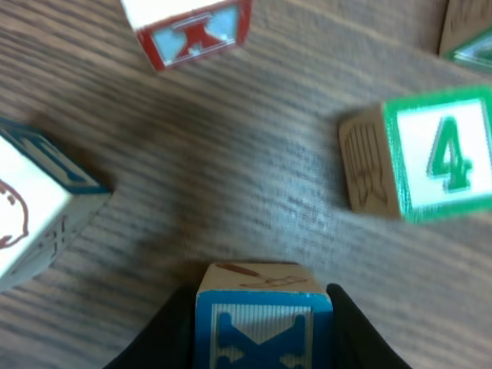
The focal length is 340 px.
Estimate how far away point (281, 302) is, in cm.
7.6
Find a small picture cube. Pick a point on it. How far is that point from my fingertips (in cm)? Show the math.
Where the fingertips would meet: at (248, 305), depth ≈ 9.5 cm
Small picture cube: at (263, 313), depth ≈ 7.6 cm
Ahead = object depth - fingertip depth = 7.6 - 9.5 = -1.9 cm
Right of the fingertips ≈ 0.4 cm
Down from the fingertips ≈ -0.5 cm
Straight-line distance = sqrt(ahead^2 + right^2 + down^2) = sqrt((-1.9)^2 + 0.4^2 + (-0.5)^2) = 2.0 cm
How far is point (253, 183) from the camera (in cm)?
10.9
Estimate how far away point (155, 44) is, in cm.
8.7
